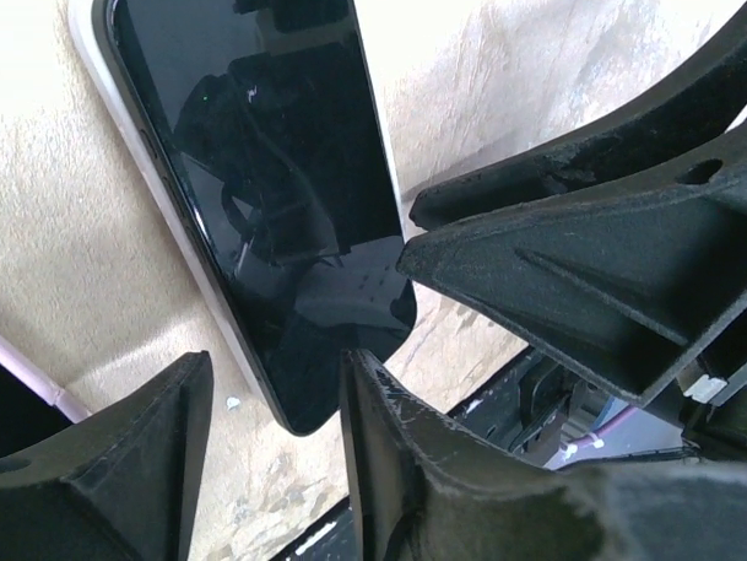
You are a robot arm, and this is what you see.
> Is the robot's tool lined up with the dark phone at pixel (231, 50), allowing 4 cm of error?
no
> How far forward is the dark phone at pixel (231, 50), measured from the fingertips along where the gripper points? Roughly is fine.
~4 cm
